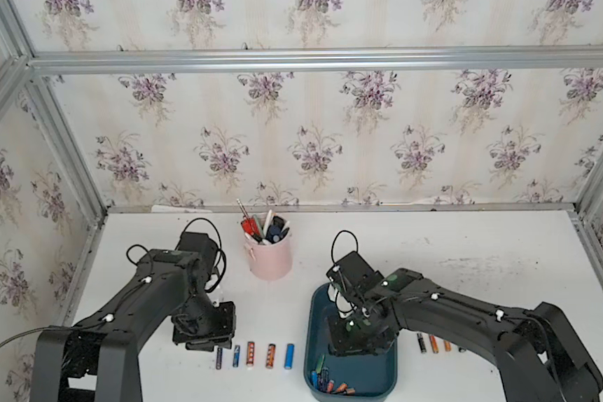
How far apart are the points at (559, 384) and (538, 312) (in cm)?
7.9
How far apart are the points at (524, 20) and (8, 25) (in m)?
0.919
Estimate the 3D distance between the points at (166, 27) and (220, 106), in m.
0.182
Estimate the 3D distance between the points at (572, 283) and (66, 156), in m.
1.130
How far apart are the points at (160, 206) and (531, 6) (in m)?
0.903
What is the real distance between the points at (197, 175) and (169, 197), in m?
0.108
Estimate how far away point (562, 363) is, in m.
0.569
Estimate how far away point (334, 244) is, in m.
0.798
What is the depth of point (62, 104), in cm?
104.4
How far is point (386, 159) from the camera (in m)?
1.177
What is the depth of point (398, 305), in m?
0.682
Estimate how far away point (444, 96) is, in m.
1.066
